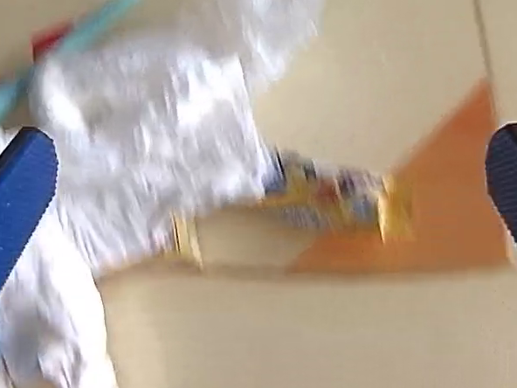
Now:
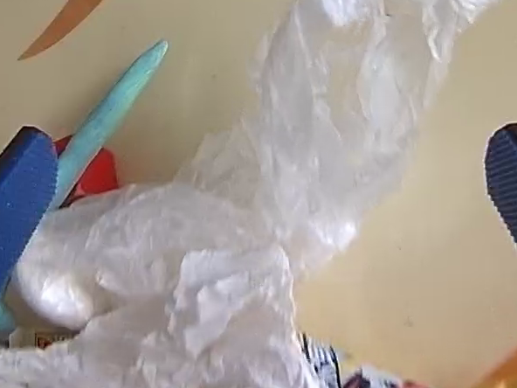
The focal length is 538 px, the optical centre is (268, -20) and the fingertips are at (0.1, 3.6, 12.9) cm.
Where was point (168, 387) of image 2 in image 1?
[147, 175]
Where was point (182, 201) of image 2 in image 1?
[169, 38]
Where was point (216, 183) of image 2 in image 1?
[189, 27]
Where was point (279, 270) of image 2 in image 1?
[238, 75]
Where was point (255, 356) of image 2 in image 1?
[221, 133]
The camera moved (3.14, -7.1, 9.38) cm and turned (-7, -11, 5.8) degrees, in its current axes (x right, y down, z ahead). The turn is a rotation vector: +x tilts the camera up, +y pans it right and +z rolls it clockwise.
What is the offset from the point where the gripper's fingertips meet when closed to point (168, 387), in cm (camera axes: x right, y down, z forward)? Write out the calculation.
Same point in image 1: (147, 175)
Lens distortion: too large to triangulate
Depth by eye ≈ 12.8 cm
Right of the camera ≈ -3.1 cm
Down from the camera ≈ 12.5 cm
Offset = (right, down, depth) − fingertips = (-3.1, 12.5, 12.8) − (0.1, 3.6, 12.9) = (-3.2, 8.9, -0.1) cm
Between the fingers? no
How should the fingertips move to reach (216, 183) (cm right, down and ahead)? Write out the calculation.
Same point in image 1: (189, 27)
Lens distortion: large, but it has little effect on this depth
With the camera's turn undone = (189, 27) rotated by (7, 11, -5.8) degrees = (295, -37)
Parallax in y = -37 − 183 = -220 px
Pixels from centre = -37 − (-20) = -17 px
Depth = (focal length × move down − pixels from centre × move ahead) ÷ parallax = (538 × (-7.1) − (-17) × 9.38) ÷ (-220) = (-3819.8 − (-159.46)) ÷ (-220) = -3660.34 ÷ (-220) = 16.6 cm
Right of the camera ≈ -1.7 cm
Down from the camera ≈ 6.6 cm
Offset = (right, down, depth) − fingertips = (-1.7, 6.6, 16.6) − (0.1, 3.6, 12.9) = (-1.8, 3.0, 3.7) cm
Between the fingers? no
